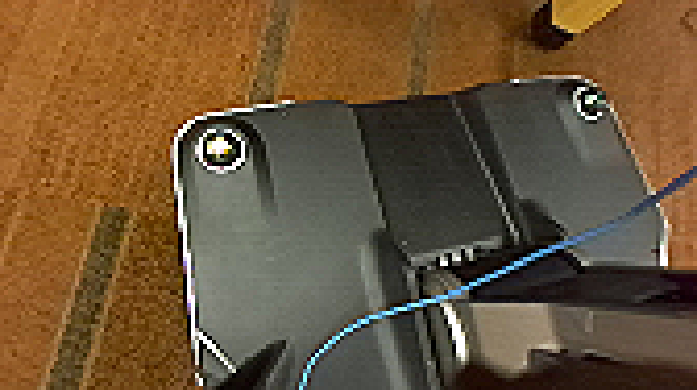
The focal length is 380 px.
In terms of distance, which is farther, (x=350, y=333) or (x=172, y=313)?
(x=172, y=313)

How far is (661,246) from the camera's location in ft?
1.73

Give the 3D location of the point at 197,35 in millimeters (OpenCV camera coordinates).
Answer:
(-301, -319, 750)

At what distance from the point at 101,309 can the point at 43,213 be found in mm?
189

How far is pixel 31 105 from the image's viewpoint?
661mm

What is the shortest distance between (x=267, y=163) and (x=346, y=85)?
1.383 feet

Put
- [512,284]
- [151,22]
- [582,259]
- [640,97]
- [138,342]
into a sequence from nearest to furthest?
[512,284] → [582,259] → [138,342] → [151,22] → [640,97]

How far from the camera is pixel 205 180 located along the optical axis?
0.43m

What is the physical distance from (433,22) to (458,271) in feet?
2.32

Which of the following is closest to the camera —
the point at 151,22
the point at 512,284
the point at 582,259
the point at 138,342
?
the point at 512,284

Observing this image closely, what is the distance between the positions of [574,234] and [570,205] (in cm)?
4.1

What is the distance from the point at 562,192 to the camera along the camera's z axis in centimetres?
51.9

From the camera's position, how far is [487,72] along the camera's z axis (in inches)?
35.46

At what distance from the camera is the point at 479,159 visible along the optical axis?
53.6cm

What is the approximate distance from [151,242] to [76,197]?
0.15m

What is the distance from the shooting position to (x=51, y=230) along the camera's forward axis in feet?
2.07

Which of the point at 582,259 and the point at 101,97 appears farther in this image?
the point at 101,97

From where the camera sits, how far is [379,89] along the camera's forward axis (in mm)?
823

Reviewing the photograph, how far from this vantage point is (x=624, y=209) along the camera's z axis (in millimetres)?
538

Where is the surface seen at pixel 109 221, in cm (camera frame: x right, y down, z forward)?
(-41.2, 4.6, 65.1)

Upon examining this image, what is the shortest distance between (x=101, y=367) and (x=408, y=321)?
530mm

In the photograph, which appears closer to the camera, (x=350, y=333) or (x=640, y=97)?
(x=350, y=333)

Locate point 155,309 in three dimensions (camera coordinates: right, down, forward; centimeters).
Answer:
(-32.9, 19.5, 64.3)
